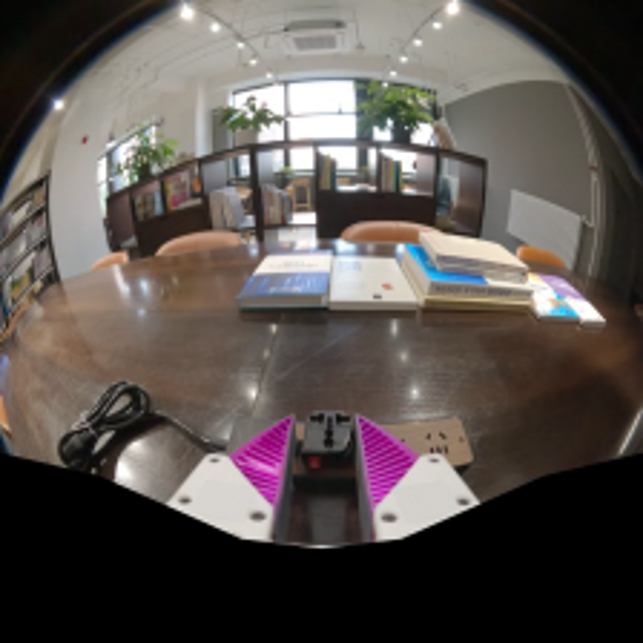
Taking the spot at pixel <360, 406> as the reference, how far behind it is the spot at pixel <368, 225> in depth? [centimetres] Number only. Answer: 55.6
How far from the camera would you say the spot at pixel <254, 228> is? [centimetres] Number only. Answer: 162.8
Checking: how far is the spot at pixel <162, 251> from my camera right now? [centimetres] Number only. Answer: 86.0
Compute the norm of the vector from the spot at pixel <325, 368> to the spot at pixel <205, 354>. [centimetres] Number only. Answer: 18.0
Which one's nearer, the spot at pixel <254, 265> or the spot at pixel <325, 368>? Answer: spot at pixel <325, 368>
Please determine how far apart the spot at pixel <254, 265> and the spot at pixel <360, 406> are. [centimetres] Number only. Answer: 48.5
